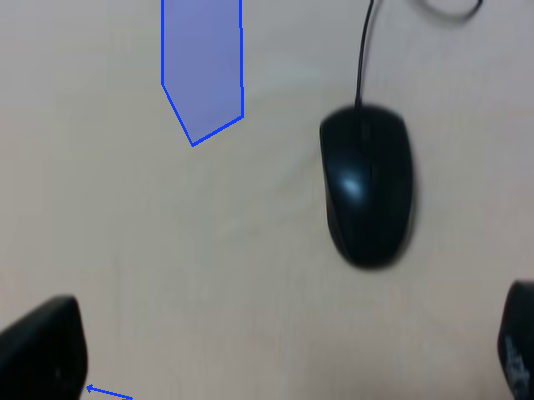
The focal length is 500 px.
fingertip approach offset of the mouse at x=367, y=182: 20.0 cm
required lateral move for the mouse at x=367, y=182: Right
